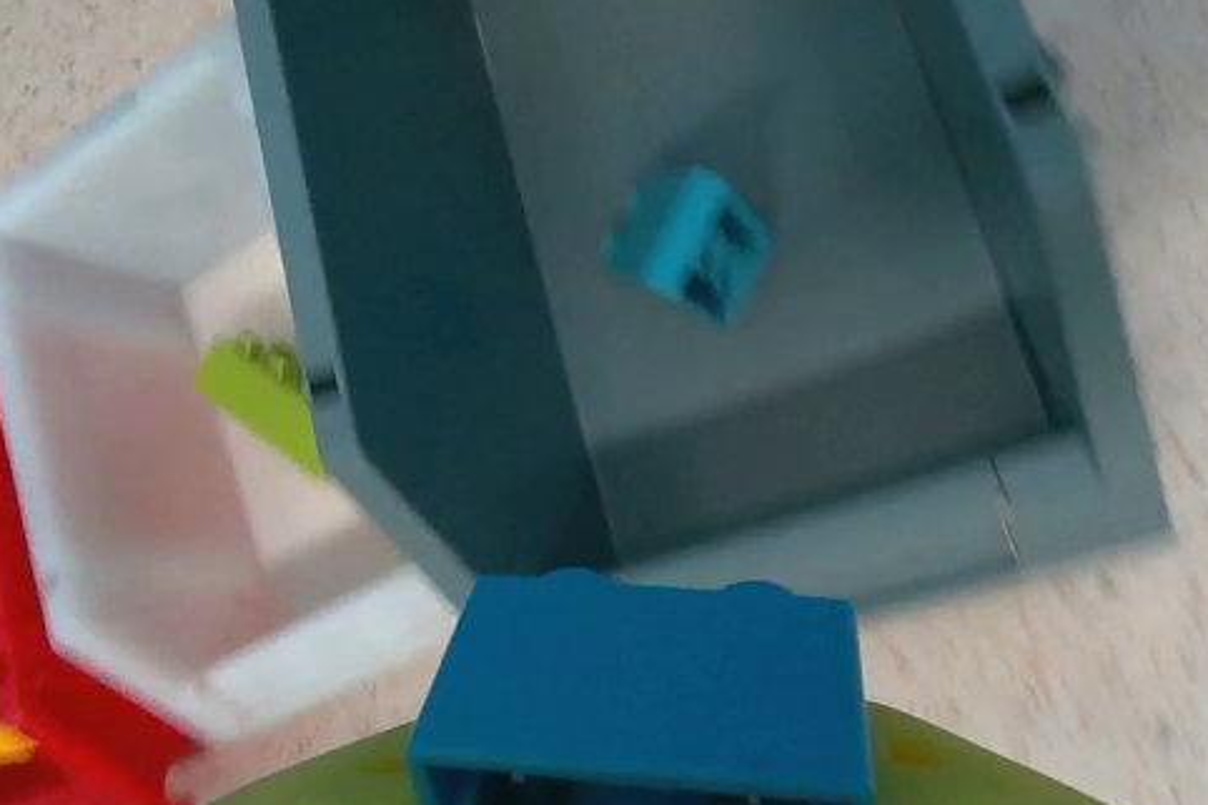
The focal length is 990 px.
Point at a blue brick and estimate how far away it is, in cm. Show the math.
Position in the image: (640, 758)
Endpoints: (414, 783), (873, 783)
Span in pixels = 873 - 414 = 459 px
Actual span ~ 3.2 cm
Depth = focal length * actual span / span in pixels = 990 * 3.2 / 459 = 6.9 cm
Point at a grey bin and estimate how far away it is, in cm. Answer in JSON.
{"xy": [517, 3], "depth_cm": 33.1}
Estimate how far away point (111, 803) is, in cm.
30.3
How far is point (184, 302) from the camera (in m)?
0.366
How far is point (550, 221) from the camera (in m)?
0.317
